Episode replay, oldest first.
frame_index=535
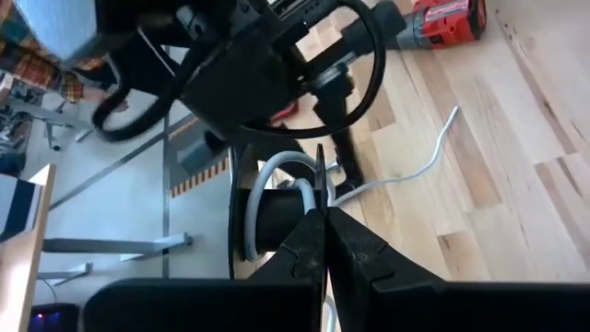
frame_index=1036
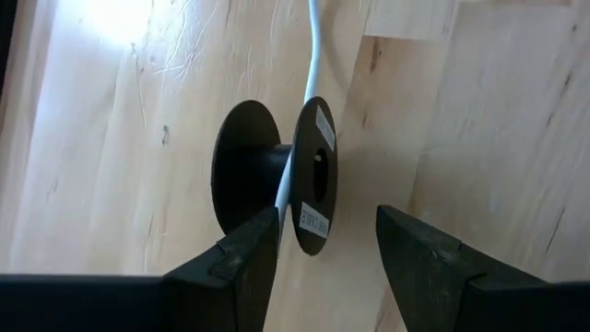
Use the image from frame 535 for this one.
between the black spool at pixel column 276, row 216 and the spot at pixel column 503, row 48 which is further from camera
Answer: the spot at pixel column 503, row 48
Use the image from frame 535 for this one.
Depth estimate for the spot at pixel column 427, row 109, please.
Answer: about 0.442 m
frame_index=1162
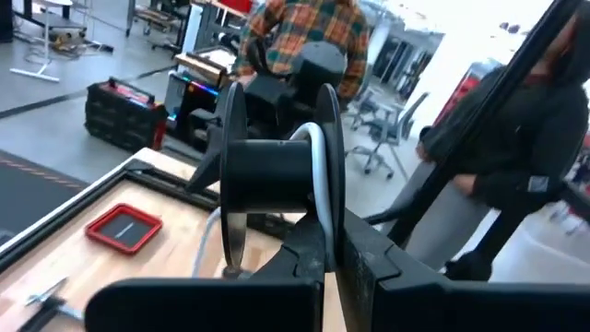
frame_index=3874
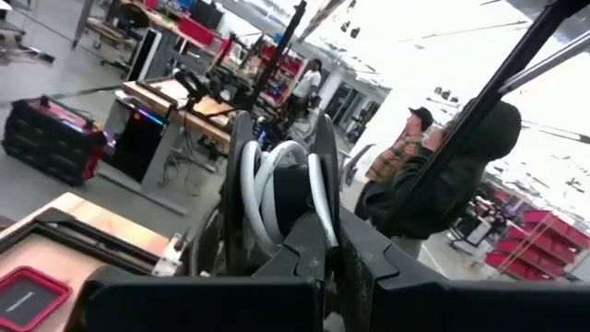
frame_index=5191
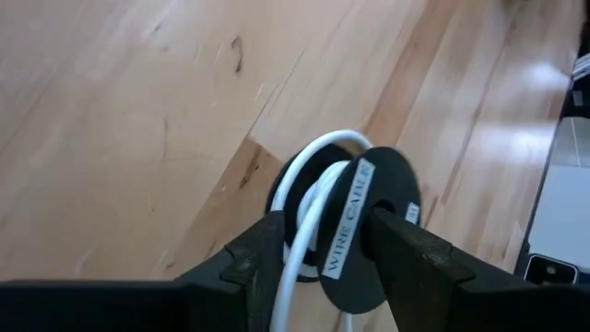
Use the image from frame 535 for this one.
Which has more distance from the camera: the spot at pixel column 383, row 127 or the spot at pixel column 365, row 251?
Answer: the spot at pixel column 383, row 127
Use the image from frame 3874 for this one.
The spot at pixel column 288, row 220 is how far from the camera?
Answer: about 0.108 m
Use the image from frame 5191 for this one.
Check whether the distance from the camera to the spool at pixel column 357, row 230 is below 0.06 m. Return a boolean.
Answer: false
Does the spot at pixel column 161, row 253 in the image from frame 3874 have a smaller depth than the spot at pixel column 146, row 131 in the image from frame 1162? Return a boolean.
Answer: true
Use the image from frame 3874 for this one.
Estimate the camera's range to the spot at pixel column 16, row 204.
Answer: about 1.746 m
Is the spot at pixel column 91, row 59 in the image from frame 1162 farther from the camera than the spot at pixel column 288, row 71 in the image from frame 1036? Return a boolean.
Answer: true
